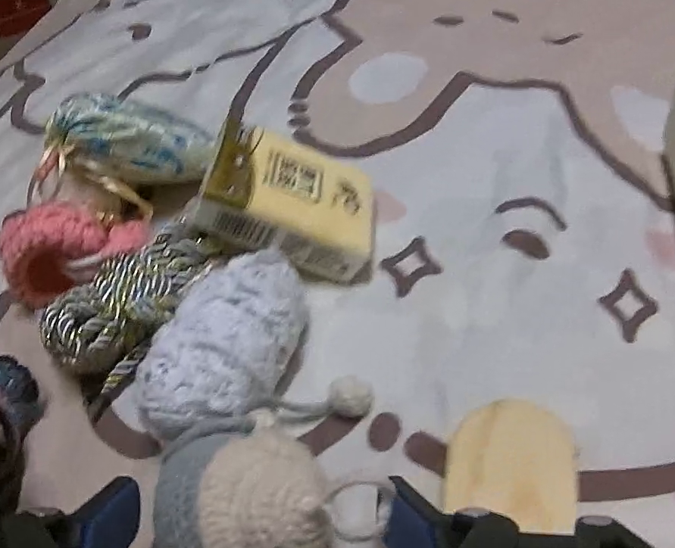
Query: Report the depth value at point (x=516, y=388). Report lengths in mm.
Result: It's 202mm away.
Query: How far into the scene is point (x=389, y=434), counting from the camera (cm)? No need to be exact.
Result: Approximately 19cm.
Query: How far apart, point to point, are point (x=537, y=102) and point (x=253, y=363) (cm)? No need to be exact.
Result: 24cm or so.
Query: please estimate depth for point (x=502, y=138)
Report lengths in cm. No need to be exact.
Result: It's 30cm away.
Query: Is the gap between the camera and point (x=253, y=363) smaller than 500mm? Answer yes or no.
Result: Yes.
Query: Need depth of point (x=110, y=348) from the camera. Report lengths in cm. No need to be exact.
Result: 20cm from the camera.
